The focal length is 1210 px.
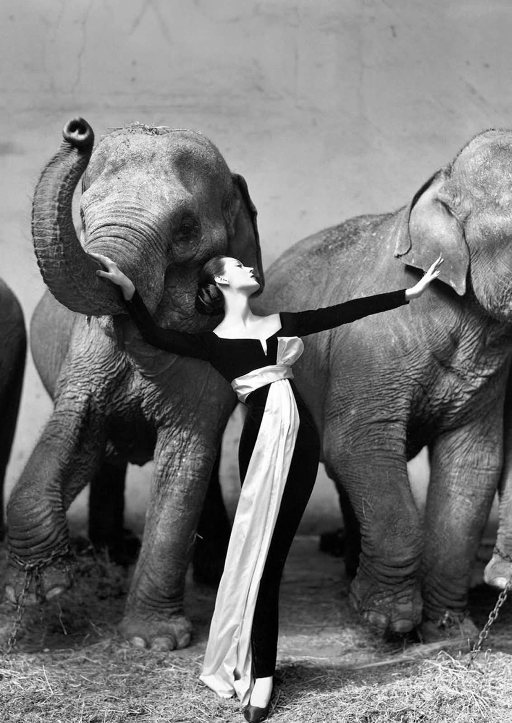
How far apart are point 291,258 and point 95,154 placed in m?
1.23

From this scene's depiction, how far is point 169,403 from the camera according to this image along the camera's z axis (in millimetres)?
4426

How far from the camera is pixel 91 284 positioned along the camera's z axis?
3717 mm

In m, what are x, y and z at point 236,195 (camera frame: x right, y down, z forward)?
(-0.07, -0.63, 4.62)

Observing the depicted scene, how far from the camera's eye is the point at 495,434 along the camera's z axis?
4684 mm

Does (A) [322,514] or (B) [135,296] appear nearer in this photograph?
(B) [135,296]

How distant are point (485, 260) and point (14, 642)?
2142 millimetres

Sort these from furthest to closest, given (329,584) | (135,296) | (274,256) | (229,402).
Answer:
1. (274,256)
2. (329,584)
3. (229,402)
4. (135,296)

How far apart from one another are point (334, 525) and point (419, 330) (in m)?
2.28

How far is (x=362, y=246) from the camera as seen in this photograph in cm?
493

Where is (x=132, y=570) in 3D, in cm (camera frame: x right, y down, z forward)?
(-56, 94, 545)

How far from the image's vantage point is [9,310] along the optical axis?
5.25 metres

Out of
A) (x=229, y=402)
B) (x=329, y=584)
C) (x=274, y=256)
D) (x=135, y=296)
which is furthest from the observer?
(x=274, y=256)

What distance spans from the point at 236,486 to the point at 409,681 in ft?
8.53

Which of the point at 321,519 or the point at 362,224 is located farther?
the point at 321,519

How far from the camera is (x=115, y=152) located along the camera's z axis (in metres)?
4.24

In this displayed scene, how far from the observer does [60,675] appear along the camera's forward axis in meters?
4.05

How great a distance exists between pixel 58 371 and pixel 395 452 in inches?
54.9

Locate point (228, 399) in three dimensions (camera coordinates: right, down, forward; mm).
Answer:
(-104, 143, 4551)

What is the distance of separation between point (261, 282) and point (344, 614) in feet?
4.59

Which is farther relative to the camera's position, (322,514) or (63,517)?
(322,514)

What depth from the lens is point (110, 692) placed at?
3.92m

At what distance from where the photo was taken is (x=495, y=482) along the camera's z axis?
4.66 metres
